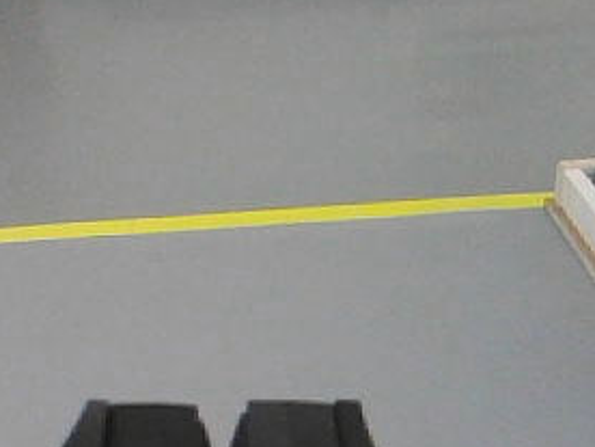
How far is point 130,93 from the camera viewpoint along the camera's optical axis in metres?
2.429

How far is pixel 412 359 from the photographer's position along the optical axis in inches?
61.79

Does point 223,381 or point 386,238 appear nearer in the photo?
point 223,381

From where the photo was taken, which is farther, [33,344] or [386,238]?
[386,238]

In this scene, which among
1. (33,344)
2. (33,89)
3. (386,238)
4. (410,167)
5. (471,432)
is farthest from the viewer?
(33,89)

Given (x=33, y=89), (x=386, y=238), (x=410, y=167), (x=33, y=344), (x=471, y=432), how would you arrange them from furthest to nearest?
1. (x=33, y=89)
2. (x=410, y=167)
3. (x=386, y=238)
4. (x=33, y=344)
5. (x=471, y=432)

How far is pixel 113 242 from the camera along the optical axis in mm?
1863

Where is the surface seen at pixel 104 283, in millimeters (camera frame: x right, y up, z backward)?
(-320, -100, -1753)

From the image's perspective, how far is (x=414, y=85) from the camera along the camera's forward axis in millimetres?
2430

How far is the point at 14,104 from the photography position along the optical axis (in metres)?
2.384

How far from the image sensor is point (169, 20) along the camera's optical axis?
112.12 inches

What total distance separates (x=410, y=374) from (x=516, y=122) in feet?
2.880

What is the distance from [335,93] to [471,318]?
884 mm

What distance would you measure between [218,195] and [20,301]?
1.506 feet

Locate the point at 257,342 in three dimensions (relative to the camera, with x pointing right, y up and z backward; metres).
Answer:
(-0.060, -0.179, -1.611)

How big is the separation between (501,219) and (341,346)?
1.538ft

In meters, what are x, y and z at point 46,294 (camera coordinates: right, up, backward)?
(-0.410, -0.116, -1.723)

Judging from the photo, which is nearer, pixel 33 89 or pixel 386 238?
pixel 386 238

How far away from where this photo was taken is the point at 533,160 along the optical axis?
210.1cm

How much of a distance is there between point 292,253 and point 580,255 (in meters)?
0.476

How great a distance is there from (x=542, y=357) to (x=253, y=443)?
4.932ft

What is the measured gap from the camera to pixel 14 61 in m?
2.609

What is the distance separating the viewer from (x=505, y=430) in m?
1.437
